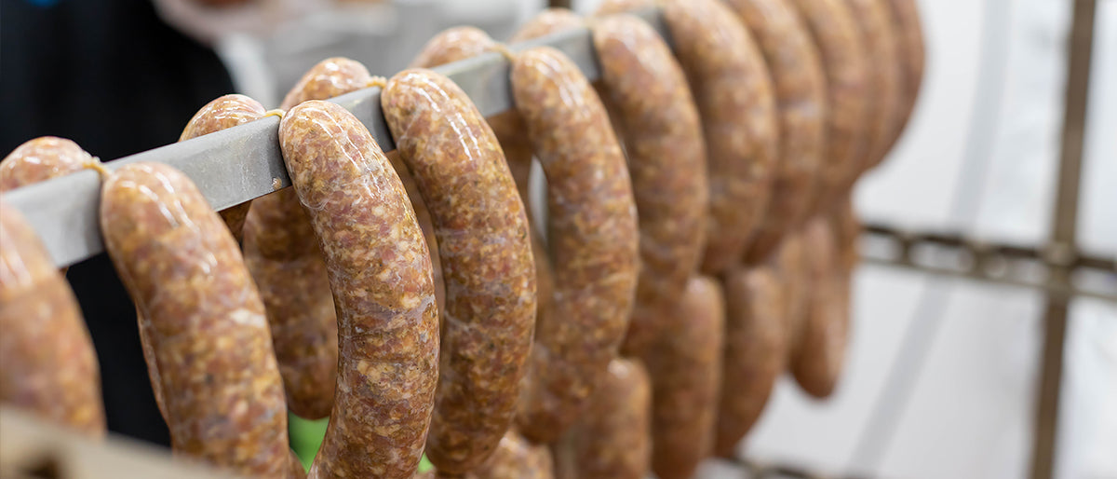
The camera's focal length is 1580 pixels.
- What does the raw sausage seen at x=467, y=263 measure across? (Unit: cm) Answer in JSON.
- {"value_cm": 3.4}
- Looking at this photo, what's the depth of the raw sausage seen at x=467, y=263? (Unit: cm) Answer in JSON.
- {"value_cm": 60.1}
